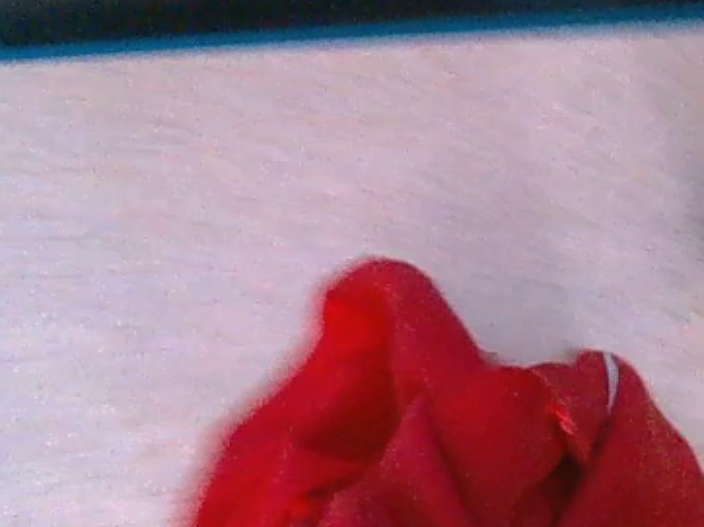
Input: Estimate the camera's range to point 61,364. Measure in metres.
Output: 0.38 metres from the camera.
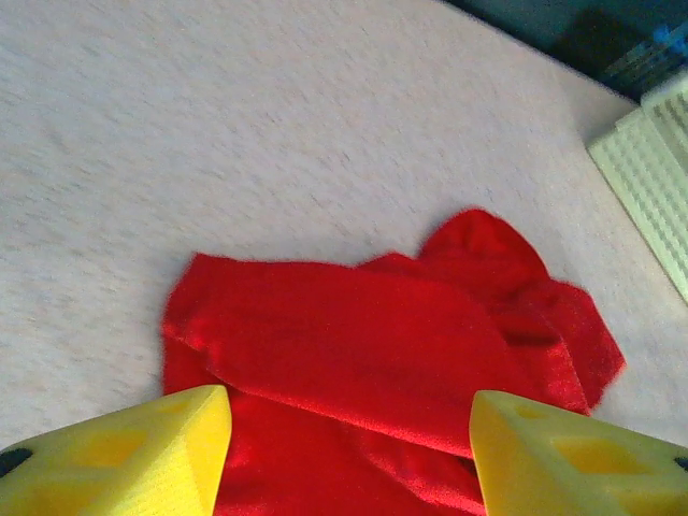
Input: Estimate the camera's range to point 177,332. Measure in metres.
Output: 0.25 metres from the camera.
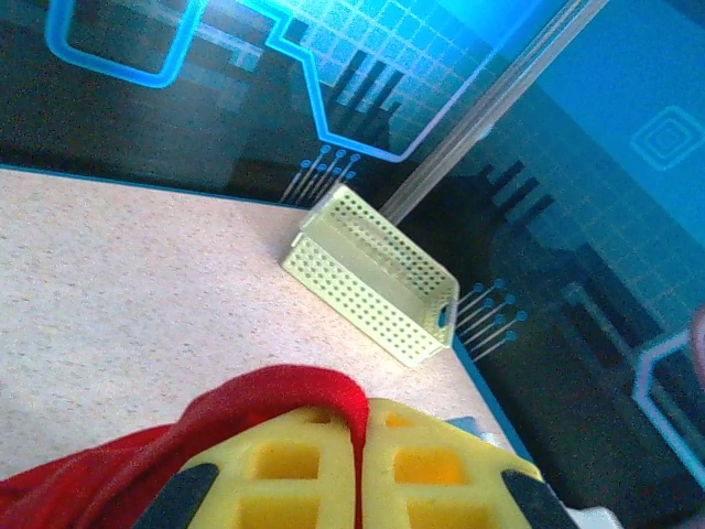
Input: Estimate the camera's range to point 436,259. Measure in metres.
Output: 0.91 metres from the camera.
